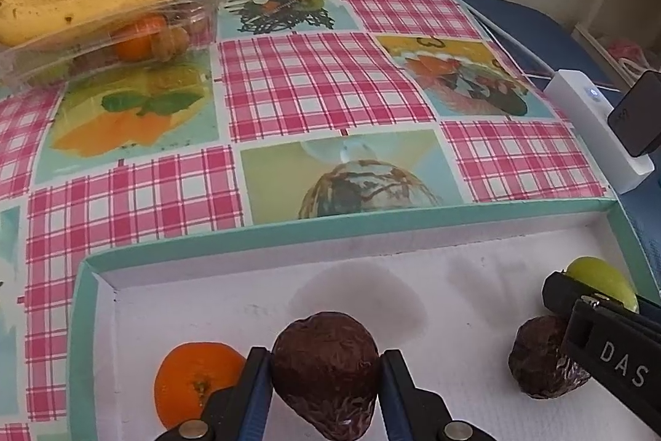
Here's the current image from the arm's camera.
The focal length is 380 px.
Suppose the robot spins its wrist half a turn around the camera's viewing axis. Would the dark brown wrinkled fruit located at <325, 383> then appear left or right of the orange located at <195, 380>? Left.
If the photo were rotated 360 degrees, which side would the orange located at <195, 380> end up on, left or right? Left.
